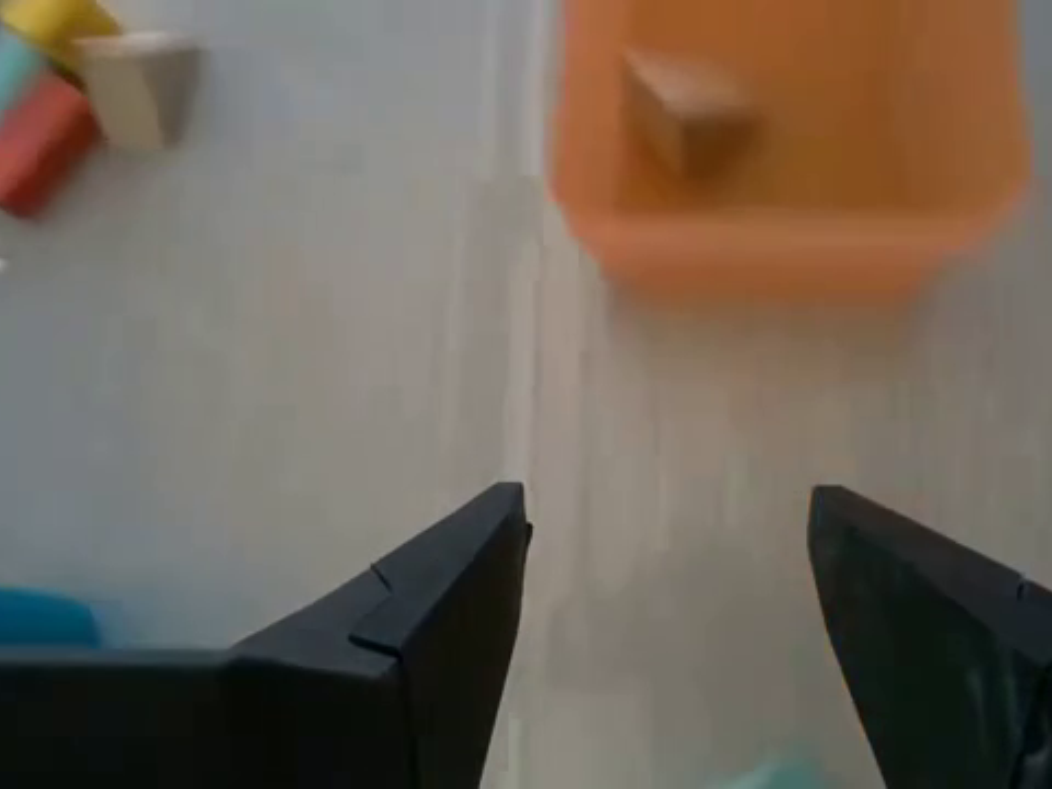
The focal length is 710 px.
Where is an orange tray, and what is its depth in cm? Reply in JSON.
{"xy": [877, 178], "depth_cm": 25.3}
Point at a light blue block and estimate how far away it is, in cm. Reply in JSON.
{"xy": [5, 66], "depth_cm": 30.9}
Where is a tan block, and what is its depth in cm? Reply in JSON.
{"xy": [136, 64], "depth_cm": 28.6}
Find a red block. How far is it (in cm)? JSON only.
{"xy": [16, 172], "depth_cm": 29.5}
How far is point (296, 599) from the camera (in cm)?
25.1
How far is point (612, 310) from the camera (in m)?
0.258
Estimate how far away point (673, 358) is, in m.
0.251
